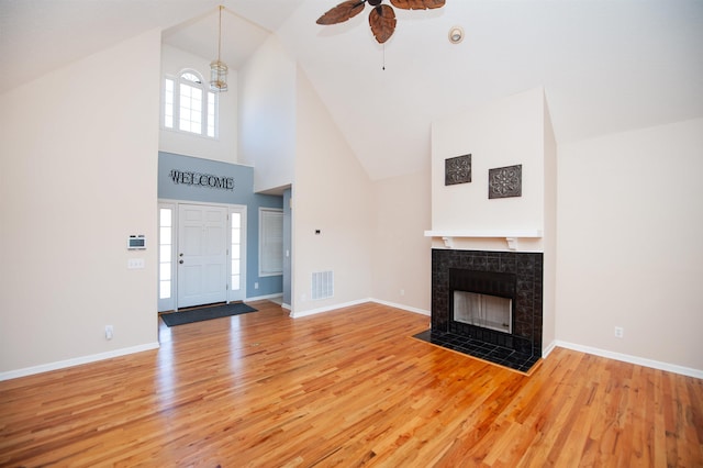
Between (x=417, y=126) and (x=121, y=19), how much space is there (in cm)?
396

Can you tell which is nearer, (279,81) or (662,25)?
(662,25)

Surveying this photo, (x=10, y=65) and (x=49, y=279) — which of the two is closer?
(x=10, y=65)

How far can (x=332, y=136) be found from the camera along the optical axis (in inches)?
223

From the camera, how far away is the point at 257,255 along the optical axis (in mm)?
6582

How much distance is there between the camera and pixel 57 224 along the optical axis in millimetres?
3145

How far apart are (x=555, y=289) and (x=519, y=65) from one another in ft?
9.36

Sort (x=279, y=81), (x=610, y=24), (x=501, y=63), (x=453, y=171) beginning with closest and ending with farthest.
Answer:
(x=610, y=24)
(x=501, y=63)
(x=453, y=171)
(x=279, y=81)

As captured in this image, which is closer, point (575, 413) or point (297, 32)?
point (575, 413)

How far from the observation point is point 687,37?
2627mm

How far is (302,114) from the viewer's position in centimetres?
520

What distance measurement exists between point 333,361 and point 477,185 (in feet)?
9.74

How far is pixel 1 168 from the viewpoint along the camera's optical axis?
9.43 feet

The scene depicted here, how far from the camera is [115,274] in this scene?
3.46 m

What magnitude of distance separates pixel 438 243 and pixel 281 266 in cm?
399

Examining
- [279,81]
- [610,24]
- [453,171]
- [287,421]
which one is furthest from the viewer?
[279,81]

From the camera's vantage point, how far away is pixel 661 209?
315cm

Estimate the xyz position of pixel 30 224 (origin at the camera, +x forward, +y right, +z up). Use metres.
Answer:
(3.01, -3.36, 0.10)

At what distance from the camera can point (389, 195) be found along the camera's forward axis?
19.9ft

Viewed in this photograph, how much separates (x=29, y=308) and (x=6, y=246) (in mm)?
665

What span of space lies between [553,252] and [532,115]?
173 centimetres

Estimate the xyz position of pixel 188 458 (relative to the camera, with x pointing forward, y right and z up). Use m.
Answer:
(1.88, -1.07, -1.47)

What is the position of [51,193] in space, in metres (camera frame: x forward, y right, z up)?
(3.11, -3.25, 0.43)
